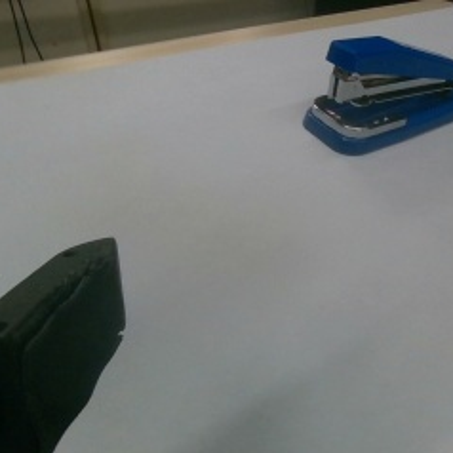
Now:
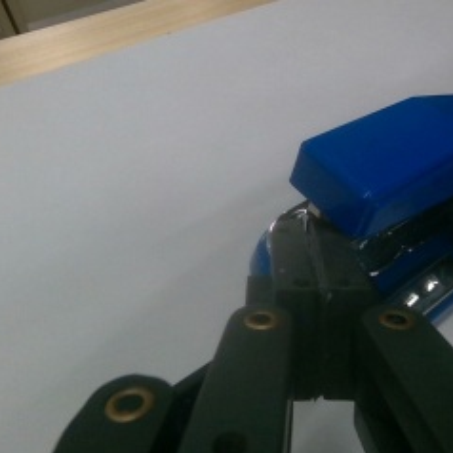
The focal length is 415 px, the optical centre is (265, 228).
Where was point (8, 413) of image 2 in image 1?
[196, 153]
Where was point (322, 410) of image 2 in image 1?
[333, 163]
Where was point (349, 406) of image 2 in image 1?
[345, 164]
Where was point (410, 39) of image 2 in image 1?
hidden
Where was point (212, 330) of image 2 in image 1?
[284, 139]
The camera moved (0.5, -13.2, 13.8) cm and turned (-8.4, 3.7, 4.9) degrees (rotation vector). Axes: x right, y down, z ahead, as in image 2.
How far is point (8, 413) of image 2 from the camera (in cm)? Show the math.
In image 1: (196, 153)
Lens distortion: small
With the camera's turn undone = (196, 153) rotated by (8.4, -3.7, -4.9) degrees = (156, 94)
Disparity in y = 94 - 413 = -319 px
Pixels from centre = 94 - 228 = -134 px
Depth = (focal length · move down - pixels from centre · move ahead) / disparity = (415 · (-13.2) - (-134) · 13.8) / (-319) = (-5478 - (-1849.2)) / (-319) = -3628.8 / (-319) = 11.4 cm
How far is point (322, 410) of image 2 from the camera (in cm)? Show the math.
In image 1: (333, 163)
Lens distortion: small
With the camera's turn undone = (333, 163) rotated by (8.4, -3.7, -4.9) degrees = (299, 95)
Disparity in y = 95 - 410 = -315 px
Pixels from centre = 95 - 228 = -133 px
Depth = (focal length · move down - pixels from centre · move ahead) / disparity = (415 · (-13.2) - (-133) · 13.8) / (-315) = (-5478 - (-1835.4)) / (-315) = -3642.6 / (-315) = 11.6 cm
